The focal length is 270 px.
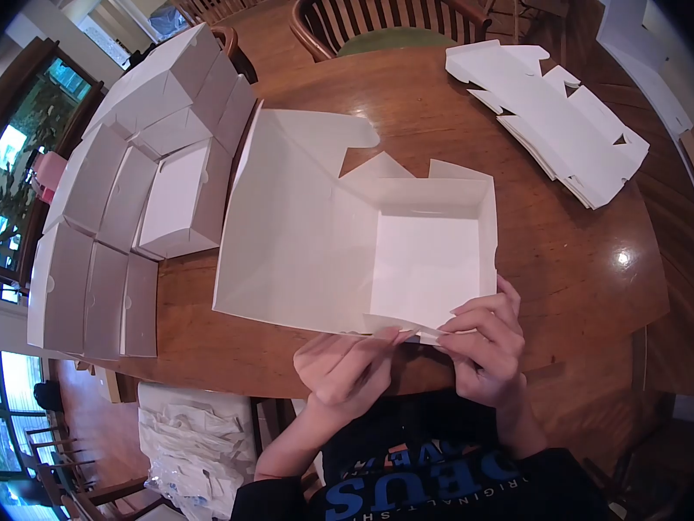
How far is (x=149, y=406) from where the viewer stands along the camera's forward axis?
0.584m

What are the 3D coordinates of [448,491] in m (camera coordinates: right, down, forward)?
(0.108, 0.239, 0.186)

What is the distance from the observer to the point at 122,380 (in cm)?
98.2

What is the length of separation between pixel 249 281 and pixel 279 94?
17.27 inches

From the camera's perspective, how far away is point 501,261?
0.277m

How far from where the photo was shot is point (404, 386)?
26.2cm

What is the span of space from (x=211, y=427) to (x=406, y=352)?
56.1 cm

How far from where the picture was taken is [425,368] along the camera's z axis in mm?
263

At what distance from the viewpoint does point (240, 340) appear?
315 millimetres

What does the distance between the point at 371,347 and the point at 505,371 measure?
0.109 metres

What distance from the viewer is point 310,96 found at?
1.378 ft

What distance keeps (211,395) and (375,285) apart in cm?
57.7

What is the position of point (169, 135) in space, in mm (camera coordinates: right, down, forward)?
(-277, -201, 321)

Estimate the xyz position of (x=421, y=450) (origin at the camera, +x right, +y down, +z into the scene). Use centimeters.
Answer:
(10.3, 25.4, 28.4)

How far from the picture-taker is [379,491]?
0.210 m

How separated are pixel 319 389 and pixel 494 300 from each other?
15.4cm

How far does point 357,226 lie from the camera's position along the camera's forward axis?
297 millimetres
